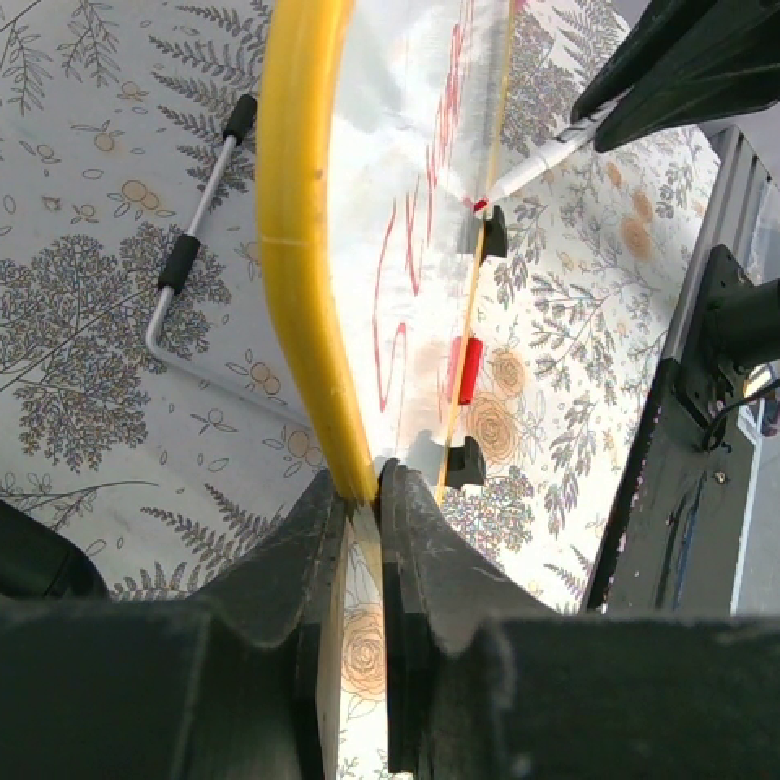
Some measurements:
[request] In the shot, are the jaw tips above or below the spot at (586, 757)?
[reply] In the shot, the jaw tips are above the spot at (586, 757).
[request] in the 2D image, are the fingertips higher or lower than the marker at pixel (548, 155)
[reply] In the 2D image, the fingertips appear lower than the marker at pixel (548, 155).
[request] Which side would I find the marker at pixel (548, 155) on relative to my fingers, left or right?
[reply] Going by the photo, right.
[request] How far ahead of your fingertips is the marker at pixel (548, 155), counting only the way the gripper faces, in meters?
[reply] 0.18 m ahead.
